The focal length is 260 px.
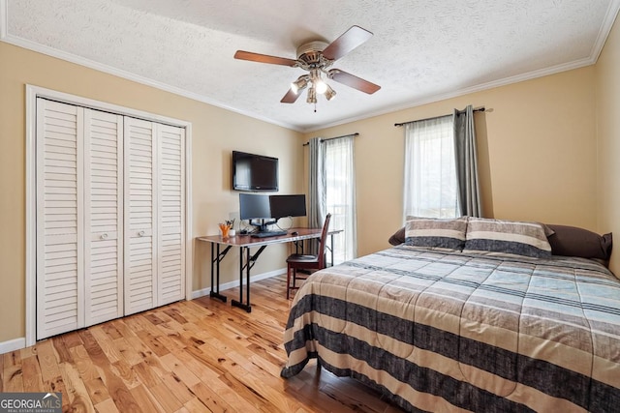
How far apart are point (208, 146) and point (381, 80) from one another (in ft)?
7.44

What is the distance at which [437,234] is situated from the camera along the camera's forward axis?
2.64 m

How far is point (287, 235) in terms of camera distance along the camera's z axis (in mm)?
3445

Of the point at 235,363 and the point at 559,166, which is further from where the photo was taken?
the point at 559,166

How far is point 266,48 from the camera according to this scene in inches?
89.0

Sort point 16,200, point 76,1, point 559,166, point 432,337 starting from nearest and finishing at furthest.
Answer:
point 432,337 → point 76,1 → point 16,200 → point 559,166

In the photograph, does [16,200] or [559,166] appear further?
[559,166]

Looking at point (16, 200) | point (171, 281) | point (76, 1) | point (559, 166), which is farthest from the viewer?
point (171, 281)

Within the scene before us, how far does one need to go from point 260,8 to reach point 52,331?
3.17 m

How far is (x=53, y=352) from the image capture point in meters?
2.08

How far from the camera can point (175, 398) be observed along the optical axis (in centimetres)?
160

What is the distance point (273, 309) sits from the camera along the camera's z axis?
296cm

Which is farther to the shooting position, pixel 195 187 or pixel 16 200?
pixel 195 187

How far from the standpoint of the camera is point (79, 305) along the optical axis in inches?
96.3

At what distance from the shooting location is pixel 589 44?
2213 millimetres

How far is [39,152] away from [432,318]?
3224mm

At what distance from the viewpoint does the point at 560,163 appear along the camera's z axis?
257 centimetres

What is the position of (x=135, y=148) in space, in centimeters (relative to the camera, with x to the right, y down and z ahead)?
(-187, -62, 279)

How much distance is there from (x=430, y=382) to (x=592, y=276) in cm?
140

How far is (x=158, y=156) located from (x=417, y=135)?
10.5ft

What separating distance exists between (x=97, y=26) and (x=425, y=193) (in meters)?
3.61

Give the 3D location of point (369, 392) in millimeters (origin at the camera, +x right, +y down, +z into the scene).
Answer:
(374, 1167, 1641)

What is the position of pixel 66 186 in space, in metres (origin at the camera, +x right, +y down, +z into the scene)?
(-2.21, -0.18, 2.37)
